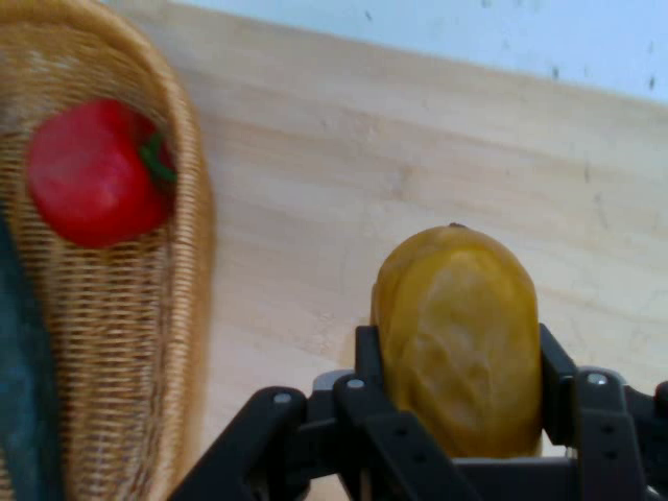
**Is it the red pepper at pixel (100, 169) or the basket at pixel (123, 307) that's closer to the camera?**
red pepper

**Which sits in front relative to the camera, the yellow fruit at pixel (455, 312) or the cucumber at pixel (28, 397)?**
yellow fruit

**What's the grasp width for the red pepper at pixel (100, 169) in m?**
0.070

